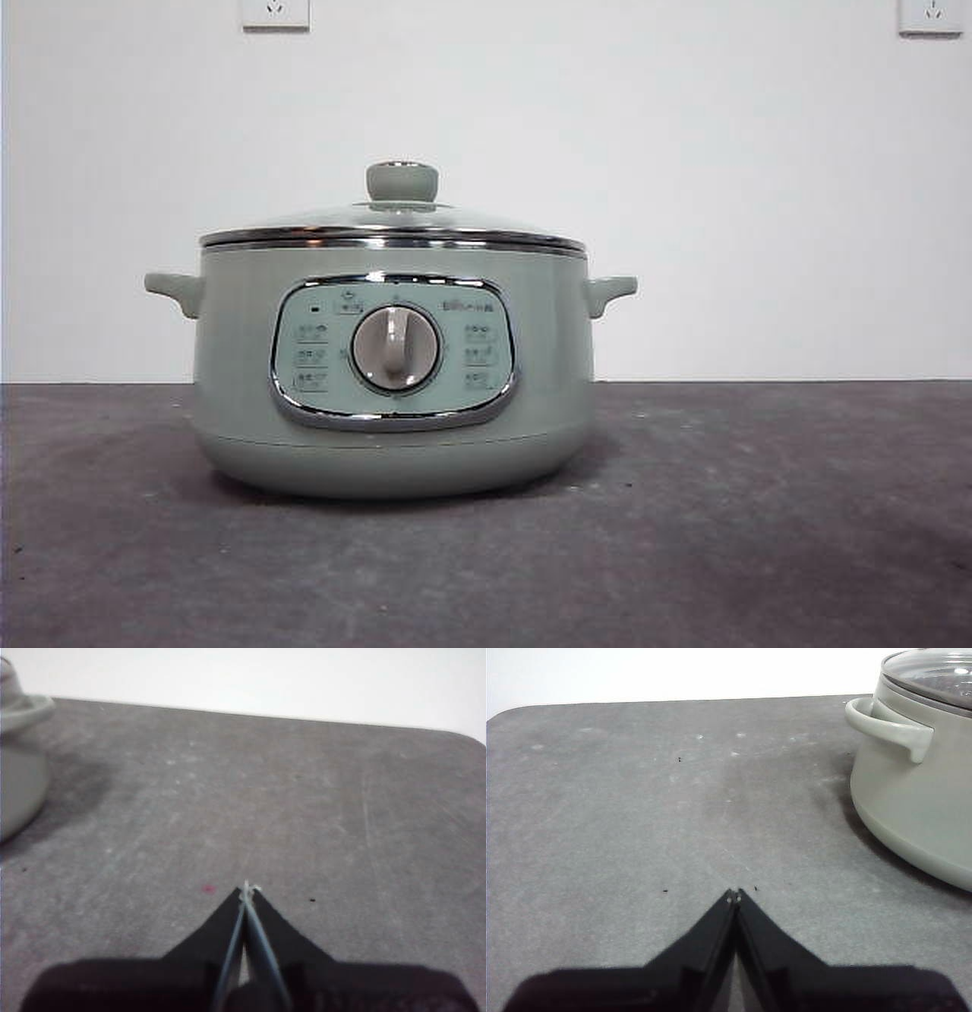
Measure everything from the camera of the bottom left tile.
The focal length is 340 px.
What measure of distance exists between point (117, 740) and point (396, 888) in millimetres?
453

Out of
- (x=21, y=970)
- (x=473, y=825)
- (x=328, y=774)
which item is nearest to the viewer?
(x=21, y=970)

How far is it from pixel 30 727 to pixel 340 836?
0.992 feet

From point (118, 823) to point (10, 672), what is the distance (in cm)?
15.9

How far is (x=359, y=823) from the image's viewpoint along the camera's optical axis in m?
0.39

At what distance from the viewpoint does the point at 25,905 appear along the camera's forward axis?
26.0 cm

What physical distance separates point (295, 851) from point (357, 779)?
0.671ft

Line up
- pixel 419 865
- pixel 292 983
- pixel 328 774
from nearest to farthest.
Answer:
pixel 292 983 < pixel 419 865 < pixel 328 774

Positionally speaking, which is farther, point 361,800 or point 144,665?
point 144,665

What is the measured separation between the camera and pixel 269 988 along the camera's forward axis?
0.269ft

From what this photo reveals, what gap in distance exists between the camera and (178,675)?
687mm

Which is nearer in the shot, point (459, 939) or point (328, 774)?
point (459, 939)

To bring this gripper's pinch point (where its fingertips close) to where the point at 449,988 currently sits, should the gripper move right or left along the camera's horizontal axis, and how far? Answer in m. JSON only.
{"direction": "right", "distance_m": 0.032}

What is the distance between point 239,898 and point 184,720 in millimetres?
591

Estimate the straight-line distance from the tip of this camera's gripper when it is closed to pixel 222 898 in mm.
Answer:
153

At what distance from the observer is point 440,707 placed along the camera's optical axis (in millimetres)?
684

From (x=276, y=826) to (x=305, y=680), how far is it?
42.9cm

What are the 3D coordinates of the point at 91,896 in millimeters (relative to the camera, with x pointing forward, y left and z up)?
(273, 125, -54)

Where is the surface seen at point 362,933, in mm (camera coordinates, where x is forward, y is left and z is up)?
(263, -87, -80)

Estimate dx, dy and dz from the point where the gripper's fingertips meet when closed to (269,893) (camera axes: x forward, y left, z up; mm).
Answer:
(157, -18, -29)

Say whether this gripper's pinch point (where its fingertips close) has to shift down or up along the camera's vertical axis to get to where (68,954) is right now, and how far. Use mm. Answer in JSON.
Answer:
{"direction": "down", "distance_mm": 58}

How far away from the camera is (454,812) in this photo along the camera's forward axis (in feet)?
1.41

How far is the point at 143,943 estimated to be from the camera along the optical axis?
24.2 centimetres

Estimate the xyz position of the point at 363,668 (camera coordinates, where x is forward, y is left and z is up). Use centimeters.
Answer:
(65.9, -21.9, 30.9)

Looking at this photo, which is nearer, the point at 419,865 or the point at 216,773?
the point at 419,865

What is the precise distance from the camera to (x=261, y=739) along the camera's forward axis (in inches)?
23.44

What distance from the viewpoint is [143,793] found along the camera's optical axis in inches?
16.25
